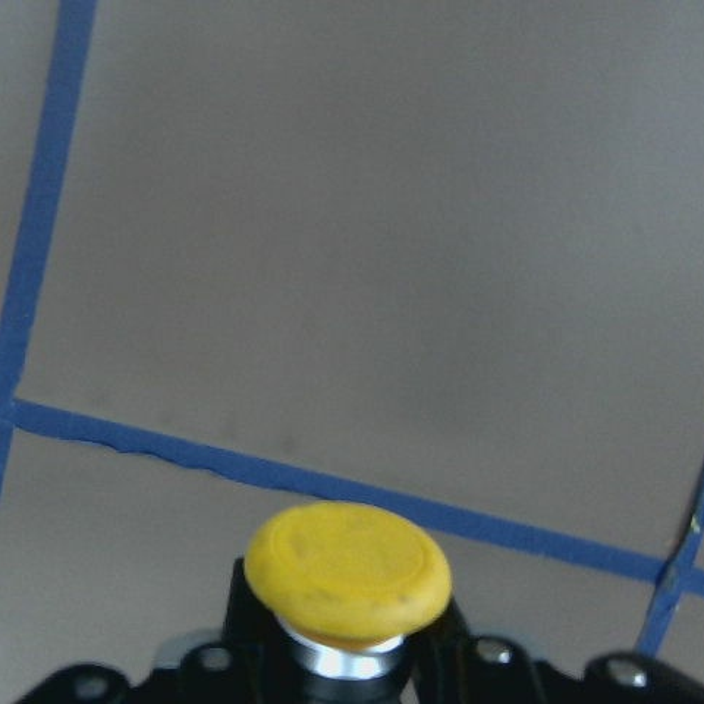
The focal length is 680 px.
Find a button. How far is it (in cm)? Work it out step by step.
Position in the image: (349, 572)
Edge pixels: (248, 550), (447, 600)
Apparent size = sqrt((447 - 248)^2 + (600 - 550)^2) = 205 px
True size ≈ 3.8 cm
Distance from the camera = focal length * true size / apparent size = 680 * 3.8 / 205 = 12.6 cm
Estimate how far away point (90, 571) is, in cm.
22.8
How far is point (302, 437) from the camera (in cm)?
22.5
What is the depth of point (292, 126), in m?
0.207
